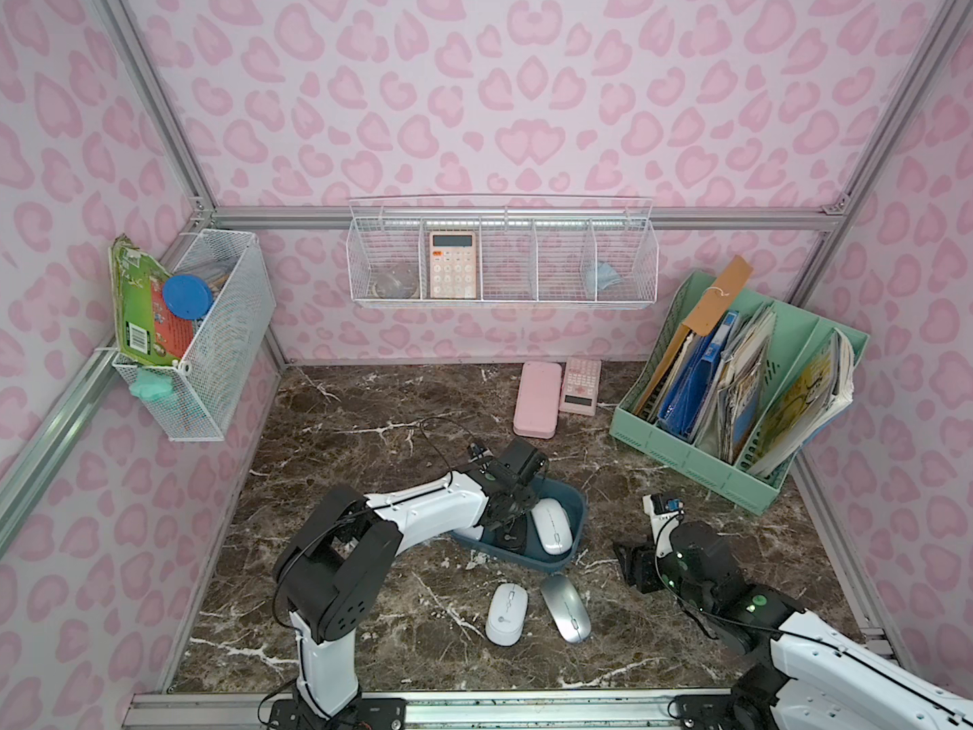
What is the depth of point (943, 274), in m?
0.787
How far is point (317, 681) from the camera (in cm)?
57.8
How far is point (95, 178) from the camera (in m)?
0.714
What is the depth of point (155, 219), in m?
0.836
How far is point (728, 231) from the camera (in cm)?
101.9
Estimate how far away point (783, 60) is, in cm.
79.6
